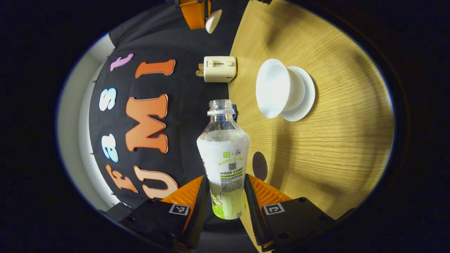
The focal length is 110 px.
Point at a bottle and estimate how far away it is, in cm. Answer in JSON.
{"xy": [224, 141], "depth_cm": 9.9}
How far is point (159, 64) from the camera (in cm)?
55.6
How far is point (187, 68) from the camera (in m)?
0.598
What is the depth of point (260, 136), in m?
0.287
